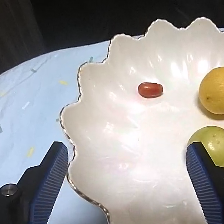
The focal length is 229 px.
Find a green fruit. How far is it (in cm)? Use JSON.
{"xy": [216, 143], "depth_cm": 18.8}
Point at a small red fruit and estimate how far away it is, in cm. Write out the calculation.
Location: (150, 90)
Opposite edges: (137, 90), (163, 90)
Span in the image = 163 - 137 = 26 px
True span: about 3.1 cm
Depth = focal length * true span / span in the image = 229 * 3.1 / 26 = 27.3 cm
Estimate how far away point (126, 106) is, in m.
0.27
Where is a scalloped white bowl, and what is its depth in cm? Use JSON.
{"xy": [92, 190], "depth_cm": 16.3}
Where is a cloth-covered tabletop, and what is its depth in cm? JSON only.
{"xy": [7, 110], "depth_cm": 29.2}
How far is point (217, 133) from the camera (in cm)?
19.2
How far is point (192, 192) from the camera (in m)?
0.20
